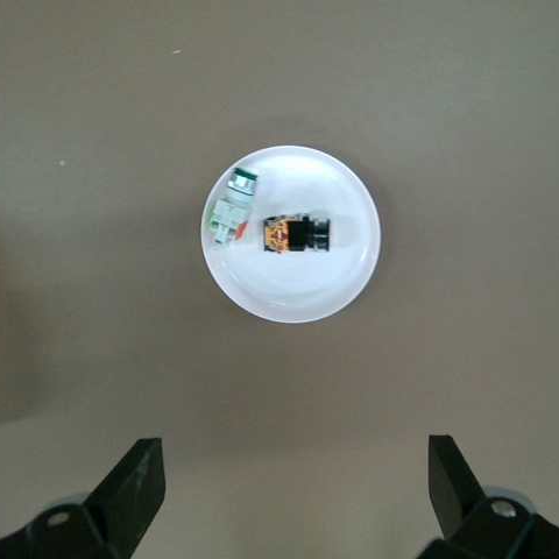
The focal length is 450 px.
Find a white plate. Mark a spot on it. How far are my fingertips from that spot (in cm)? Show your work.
Where the fingertips would meet: pixel (295, 445), depth ≈ 16.4 cm
White plate: pixel (305, 285), depth ≈ 49.1 cm
Forward = object depth - fingertip depth = 49.1 - 16.4 = 32.7 cm
Right of the fingertips ≈ -1.1 cm
Down from the fingertips ≈ -5.5 cm
Total distance = √(forward² + right² + down²) = √(32.7² + (-1.1)² + (-5.5)²) = 33.2 cm
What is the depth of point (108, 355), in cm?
52.5
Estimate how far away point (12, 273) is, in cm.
50.2
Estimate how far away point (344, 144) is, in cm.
45.4
